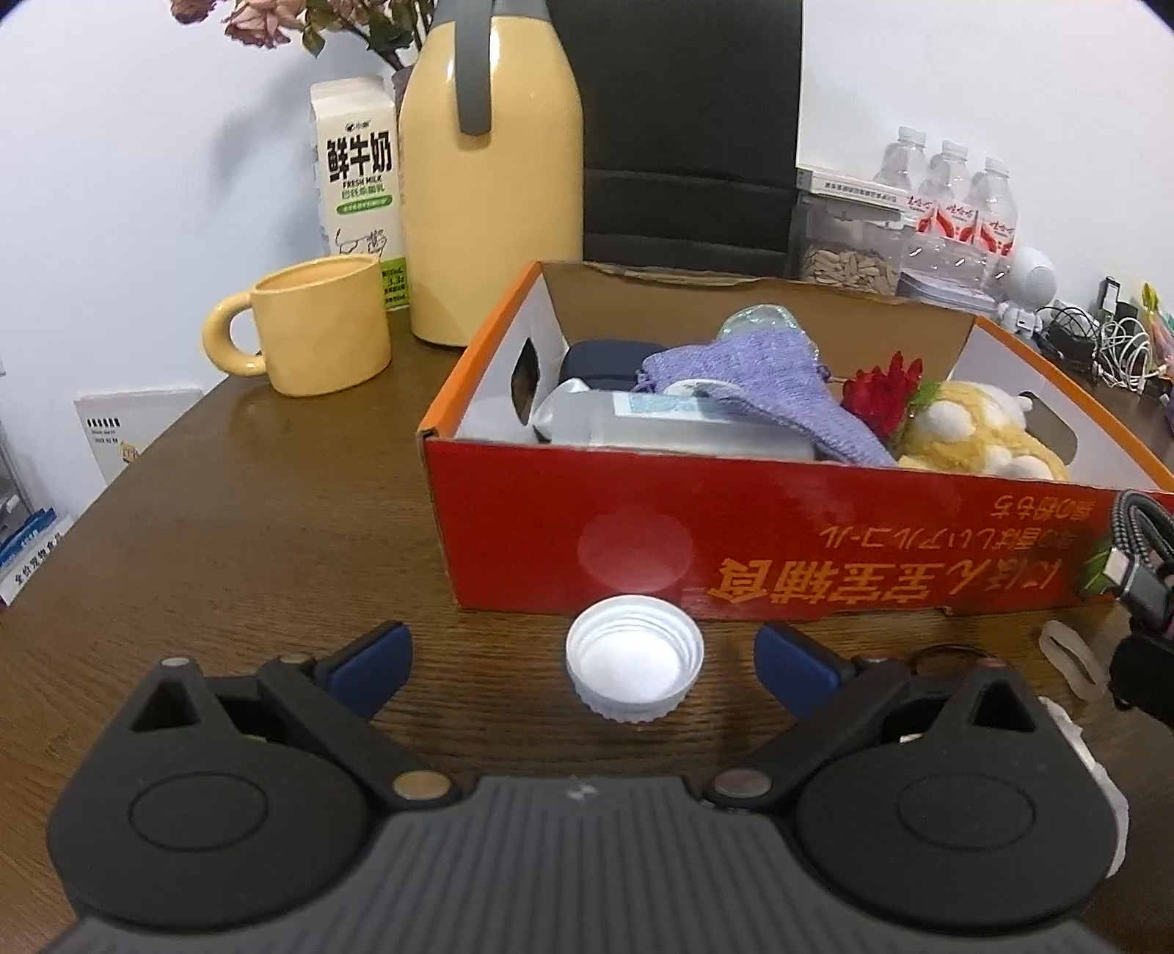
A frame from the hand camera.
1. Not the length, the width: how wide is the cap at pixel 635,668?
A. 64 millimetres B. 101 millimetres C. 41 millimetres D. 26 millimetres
C.
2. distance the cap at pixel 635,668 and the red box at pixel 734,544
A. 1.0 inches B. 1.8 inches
B.
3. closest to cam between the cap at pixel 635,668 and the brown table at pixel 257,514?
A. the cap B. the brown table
A.
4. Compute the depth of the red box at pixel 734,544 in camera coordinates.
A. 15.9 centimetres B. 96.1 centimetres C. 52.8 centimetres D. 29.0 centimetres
A.
